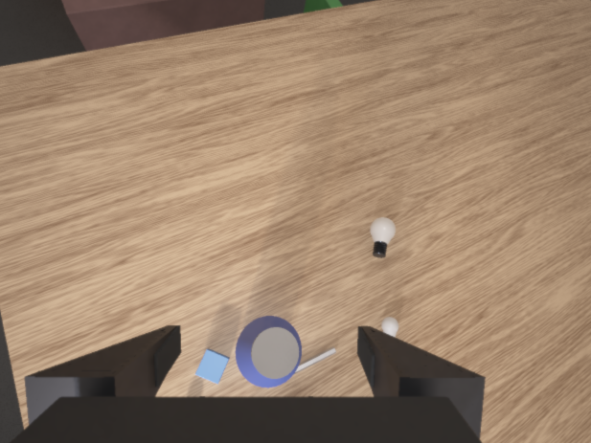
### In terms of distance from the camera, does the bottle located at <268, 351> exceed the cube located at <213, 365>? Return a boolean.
False

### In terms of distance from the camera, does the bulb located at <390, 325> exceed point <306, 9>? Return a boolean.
False

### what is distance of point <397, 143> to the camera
Depth: 47.8 centimeters.

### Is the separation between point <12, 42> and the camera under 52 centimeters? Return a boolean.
False

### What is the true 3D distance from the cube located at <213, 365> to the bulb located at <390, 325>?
About 19.9 centimeters apart.

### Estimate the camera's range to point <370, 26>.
Around 57.0 centimeters.

